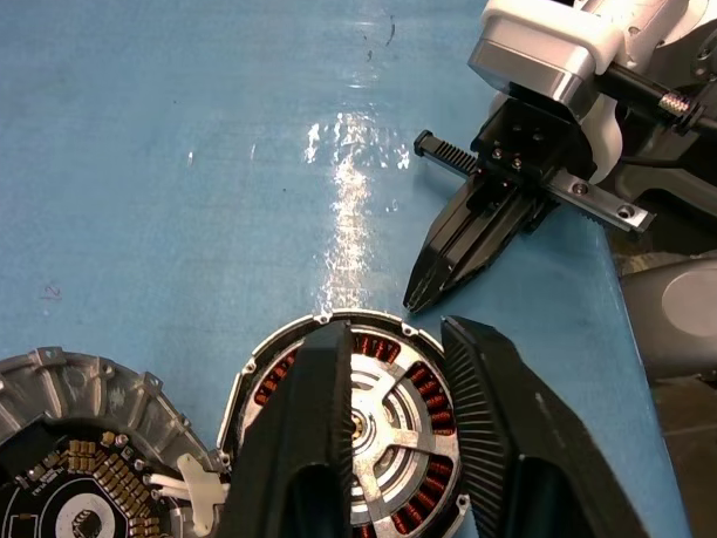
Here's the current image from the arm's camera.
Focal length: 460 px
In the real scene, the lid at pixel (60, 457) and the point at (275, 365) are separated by 0.077 m, point to point.
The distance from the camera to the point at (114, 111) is 0.267 m.
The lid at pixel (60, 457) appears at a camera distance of 0.109 m.
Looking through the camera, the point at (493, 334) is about 0.089 m away.
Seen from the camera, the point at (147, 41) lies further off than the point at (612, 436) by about 0.102 m.
